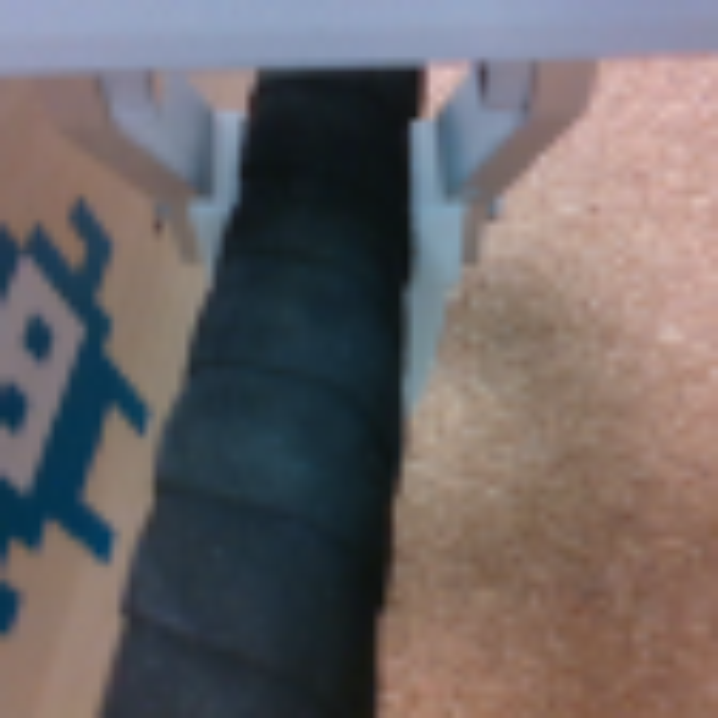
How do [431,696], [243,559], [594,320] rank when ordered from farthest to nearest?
1. [594,320]
2. [431,696]
3. [243,559]

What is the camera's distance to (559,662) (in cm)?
23.4

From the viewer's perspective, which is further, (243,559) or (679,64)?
(679,64)

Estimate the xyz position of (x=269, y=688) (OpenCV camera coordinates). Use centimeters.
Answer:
(-1.0, 3.5, 9.6)

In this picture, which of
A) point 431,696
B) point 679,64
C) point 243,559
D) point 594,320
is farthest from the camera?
point 679,64

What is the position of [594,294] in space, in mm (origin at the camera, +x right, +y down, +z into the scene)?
(75, -22, 299)

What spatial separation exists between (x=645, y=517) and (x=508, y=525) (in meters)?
0.038

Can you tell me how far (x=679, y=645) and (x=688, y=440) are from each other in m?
0.060

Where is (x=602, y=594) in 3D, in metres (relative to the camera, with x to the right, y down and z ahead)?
(0.063, 0.063, 0.241)

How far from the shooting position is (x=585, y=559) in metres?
0.248

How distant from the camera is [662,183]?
0.320m

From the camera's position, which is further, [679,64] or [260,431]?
[679,64]

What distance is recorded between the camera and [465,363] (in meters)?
0.296

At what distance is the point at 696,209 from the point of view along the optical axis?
308mm

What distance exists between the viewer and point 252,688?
0.096 m

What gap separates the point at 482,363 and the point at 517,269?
0.135ft

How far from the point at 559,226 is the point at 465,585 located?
0.449ft

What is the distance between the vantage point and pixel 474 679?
23.6 cm

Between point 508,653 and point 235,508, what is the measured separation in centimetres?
15.5

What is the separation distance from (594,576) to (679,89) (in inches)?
7.78

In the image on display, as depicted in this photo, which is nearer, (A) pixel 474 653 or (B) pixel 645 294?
(A) pixel 474 653

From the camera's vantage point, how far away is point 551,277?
30.8 centimetres

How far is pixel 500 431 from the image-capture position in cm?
27.8
